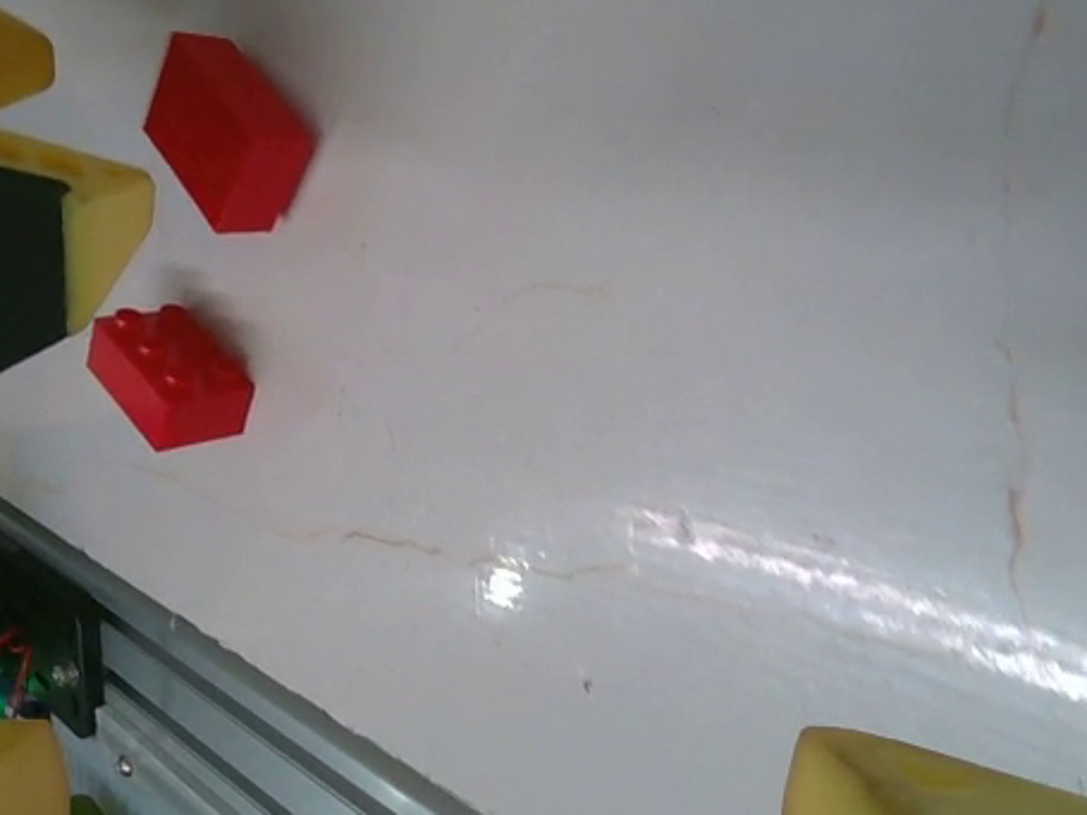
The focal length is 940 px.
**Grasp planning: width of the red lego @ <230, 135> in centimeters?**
3.7 cm

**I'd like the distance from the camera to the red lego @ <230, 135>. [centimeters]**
24.5 cm

